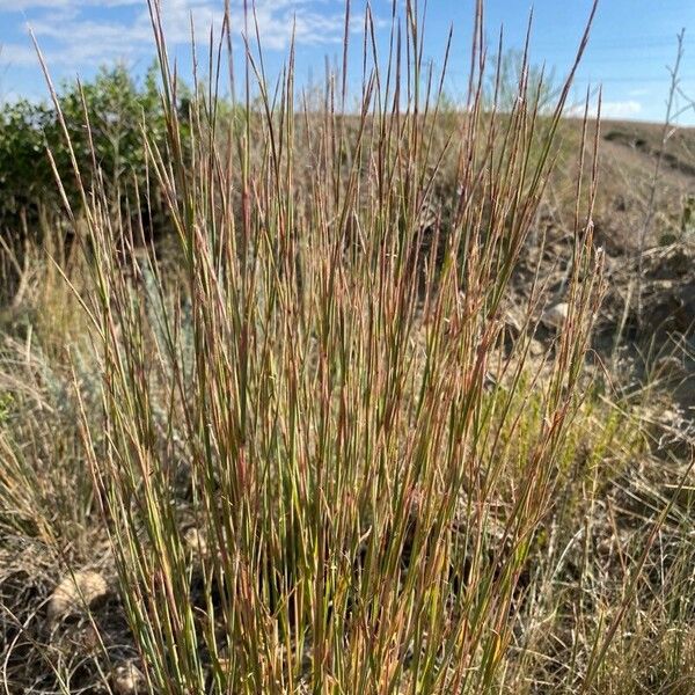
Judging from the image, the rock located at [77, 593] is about 0.10 meters long.
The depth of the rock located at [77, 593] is 1.97 meters.
